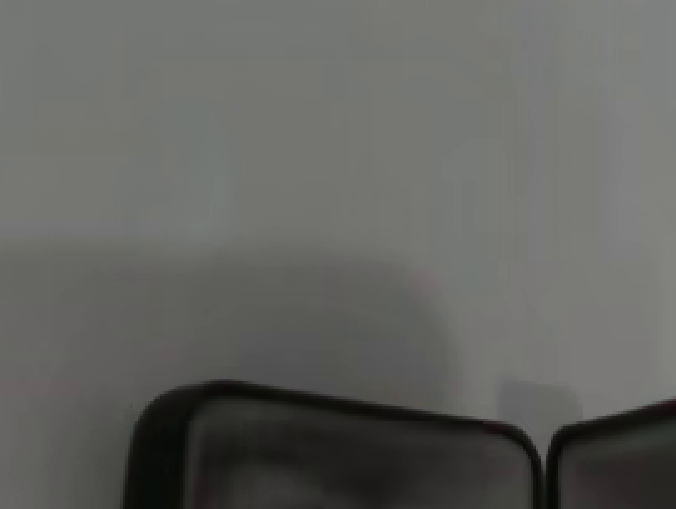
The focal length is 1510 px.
the surface at [336, 41] camera depth - 10in
estimated 3D distance, the surface at [281, 89] to the surface at [644, 319] - 3in
greater camera distance (the surface at [286, 334], the surface at [577, 129]) - The surface at [577, 129]
